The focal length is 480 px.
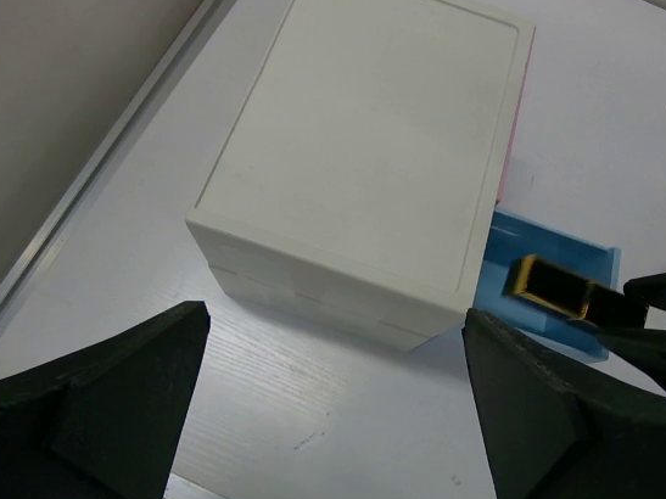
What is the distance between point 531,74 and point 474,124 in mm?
286

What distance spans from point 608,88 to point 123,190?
1.732 feet

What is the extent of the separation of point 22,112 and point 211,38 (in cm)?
19.8

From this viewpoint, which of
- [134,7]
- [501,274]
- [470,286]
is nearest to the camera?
[470,286]

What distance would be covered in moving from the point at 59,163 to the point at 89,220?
8.1 cm

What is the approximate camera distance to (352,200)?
0.281 meters

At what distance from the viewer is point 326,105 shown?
0.985ft

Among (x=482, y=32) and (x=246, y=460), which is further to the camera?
(x=246, y=460)

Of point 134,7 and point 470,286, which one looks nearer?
point 470,286

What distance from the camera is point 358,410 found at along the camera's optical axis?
0.396m

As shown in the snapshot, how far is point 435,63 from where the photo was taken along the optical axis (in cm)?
31.7

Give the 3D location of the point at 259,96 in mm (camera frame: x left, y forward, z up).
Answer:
(45, 298, 94)

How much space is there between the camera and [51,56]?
42.0 centimetres

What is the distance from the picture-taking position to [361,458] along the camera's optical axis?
38.3cm

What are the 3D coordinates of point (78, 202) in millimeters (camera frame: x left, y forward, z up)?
(238, 457, 44)

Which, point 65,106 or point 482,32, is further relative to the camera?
point 65,106

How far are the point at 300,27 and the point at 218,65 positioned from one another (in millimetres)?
213

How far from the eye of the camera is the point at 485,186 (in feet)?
0.950

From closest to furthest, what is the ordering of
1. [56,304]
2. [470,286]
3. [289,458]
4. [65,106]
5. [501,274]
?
[470,286]
[501,274]
[289,458]
[56,304]
[65,106]

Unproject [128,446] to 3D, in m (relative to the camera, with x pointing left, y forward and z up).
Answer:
(0.043, 0.100, -0.041)

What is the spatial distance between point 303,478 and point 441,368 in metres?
0.147

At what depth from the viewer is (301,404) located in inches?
15.53

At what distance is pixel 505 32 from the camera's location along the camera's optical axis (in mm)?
330
